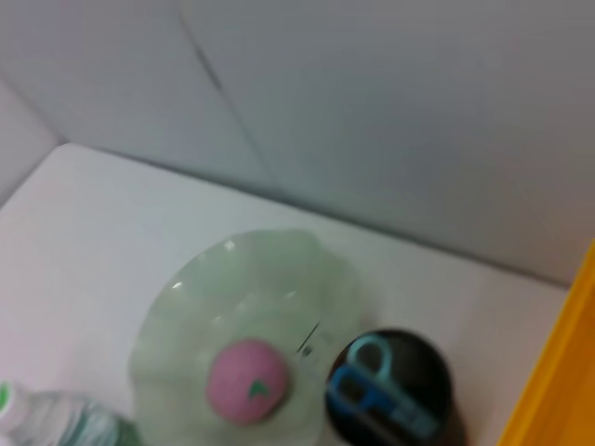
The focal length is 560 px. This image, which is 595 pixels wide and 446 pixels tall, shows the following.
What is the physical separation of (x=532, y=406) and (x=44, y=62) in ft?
2.055

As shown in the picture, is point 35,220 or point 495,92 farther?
point 35,220

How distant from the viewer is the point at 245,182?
2.134 ft

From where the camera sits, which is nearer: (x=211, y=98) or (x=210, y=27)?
(x=210, y=27)

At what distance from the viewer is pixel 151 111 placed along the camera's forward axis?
24.61 inches

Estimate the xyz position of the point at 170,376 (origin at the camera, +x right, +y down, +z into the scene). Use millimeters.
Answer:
(-120, 137, 510)

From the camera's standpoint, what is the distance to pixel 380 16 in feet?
1.117

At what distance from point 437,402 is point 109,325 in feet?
1.284

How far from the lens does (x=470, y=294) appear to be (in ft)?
1.615

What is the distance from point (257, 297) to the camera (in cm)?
55.4

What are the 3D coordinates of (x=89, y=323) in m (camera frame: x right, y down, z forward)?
(-0.235, 0.109, 0.623)

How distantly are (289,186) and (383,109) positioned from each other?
0.207m

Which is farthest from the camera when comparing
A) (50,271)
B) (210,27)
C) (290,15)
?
(50,271)

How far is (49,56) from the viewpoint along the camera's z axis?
64.3cm

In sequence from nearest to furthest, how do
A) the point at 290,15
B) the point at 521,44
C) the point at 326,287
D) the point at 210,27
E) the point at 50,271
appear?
the point at 521,44
the point at 290,15
the point at 210,27
the point at 326,287
the point at 50,271

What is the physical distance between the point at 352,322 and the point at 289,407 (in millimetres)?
90

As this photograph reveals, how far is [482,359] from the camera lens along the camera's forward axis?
45.7cm

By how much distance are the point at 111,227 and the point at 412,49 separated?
0.483m

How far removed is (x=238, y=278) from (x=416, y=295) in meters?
0.171

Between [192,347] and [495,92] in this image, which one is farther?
[192,347]

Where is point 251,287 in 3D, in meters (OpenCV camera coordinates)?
(-0.052, 0.062, 0.554)

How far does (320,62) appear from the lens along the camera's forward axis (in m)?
0.403

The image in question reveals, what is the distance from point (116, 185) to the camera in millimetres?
751
